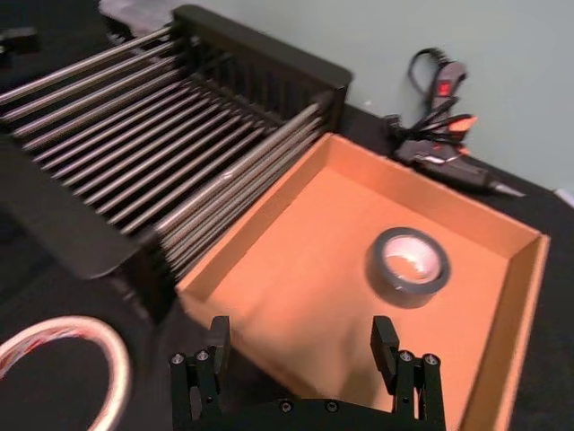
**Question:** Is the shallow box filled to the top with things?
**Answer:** No, most of the bottom of the box is bare.

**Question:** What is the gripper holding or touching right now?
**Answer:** Nothing, it looks empty.

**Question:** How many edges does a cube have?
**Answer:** A cube has twelve edges.

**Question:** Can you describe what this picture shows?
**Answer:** A black two-fingered gripper is above a dark surface with a shallow orange-brown box holding a roll of grey tape, a black rack with metal bars, another roll of tape, and a dark corded tool.

**Question:** Report the depth value at the white tape at (64, 368). [cm]
**Answer:** 22.8 cm

